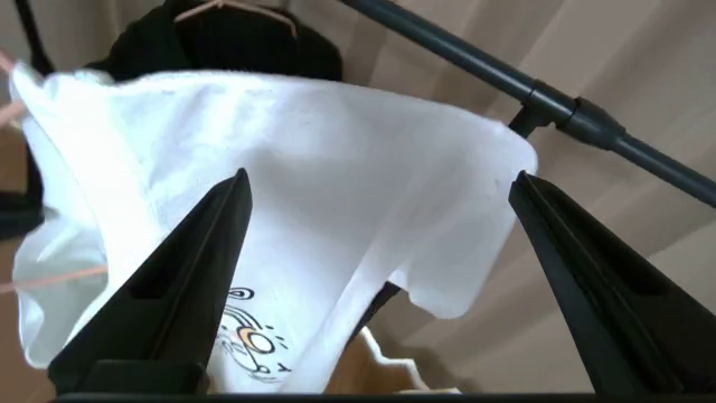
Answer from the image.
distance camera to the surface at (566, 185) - 63.3 centimetres
